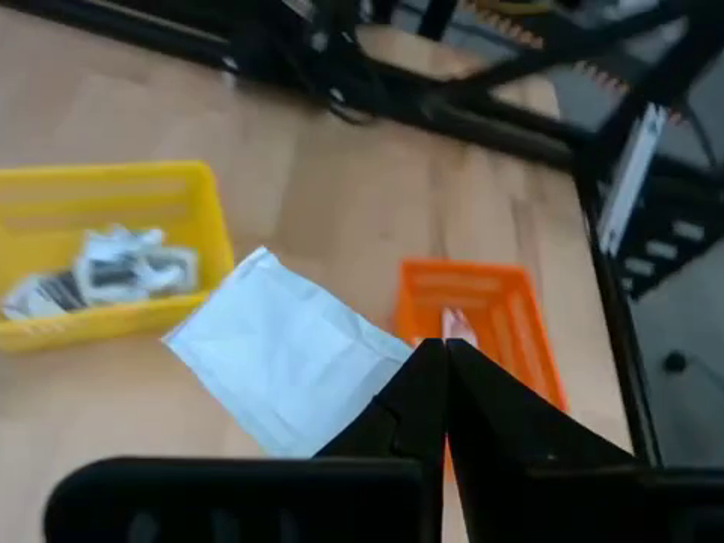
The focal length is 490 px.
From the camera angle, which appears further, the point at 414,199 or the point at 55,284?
the point at 414,199

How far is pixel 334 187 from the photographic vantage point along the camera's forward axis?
0.46m

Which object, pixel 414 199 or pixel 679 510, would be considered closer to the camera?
pixel 679 510

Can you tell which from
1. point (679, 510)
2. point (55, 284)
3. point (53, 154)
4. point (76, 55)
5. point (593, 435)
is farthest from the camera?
point (76, 55)

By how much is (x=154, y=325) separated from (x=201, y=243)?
0.07 m

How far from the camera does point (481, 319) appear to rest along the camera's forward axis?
41.9 centimetres

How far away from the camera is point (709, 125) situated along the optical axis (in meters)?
2.46

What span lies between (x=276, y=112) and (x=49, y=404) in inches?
12.72

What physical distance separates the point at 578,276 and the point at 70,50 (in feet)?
1.75

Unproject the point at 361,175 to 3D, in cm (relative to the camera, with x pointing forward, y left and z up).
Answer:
(47.6, 0.0, 9.3)

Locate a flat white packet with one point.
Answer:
(291,367)

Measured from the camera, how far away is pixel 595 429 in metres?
0.40

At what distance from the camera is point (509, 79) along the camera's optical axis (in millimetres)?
480

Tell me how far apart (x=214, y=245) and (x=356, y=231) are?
0.14 meters

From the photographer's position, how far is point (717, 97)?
266.6 centimetres

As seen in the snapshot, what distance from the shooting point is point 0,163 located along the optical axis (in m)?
0.38

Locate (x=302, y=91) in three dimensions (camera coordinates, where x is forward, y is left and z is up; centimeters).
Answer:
(50.8, 6.1, 18.6)

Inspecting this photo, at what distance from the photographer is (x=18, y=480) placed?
27.8 centimetres
